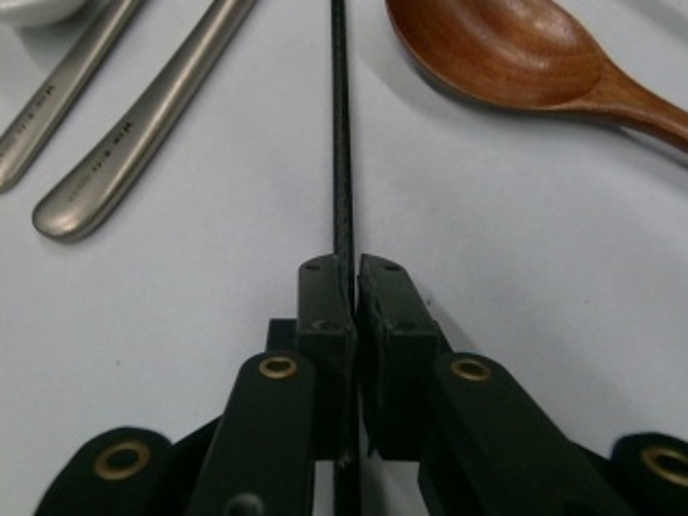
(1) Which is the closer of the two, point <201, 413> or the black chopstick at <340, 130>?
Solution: point <201, 413>
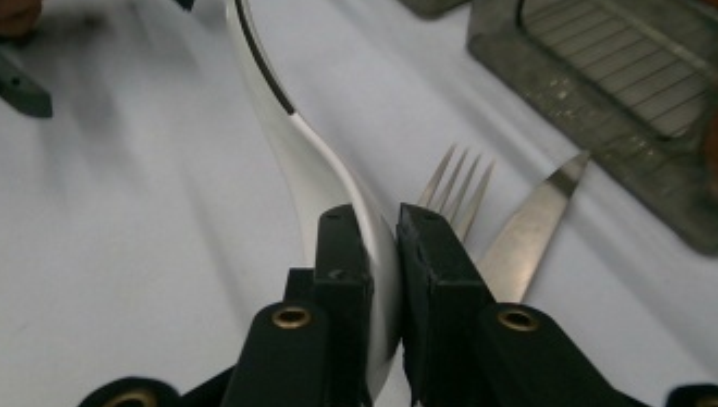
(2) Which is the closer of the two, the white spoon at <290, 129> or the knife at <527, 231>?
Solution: the white spoon
